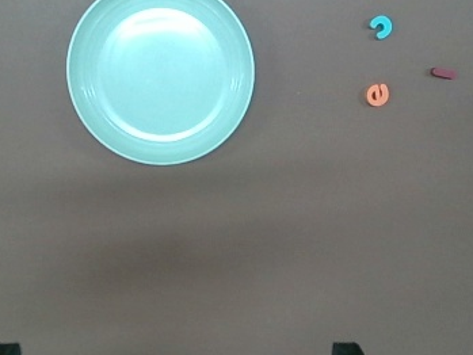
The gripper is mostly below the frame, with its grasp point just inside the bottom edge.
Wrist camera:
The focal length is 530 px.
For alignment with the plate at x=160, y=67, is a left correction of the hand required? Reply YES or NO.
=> YES
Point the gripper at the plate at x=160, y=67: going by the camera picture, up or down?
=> up
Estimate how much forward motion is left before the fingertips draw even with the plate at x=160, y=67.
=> 42.3 cm
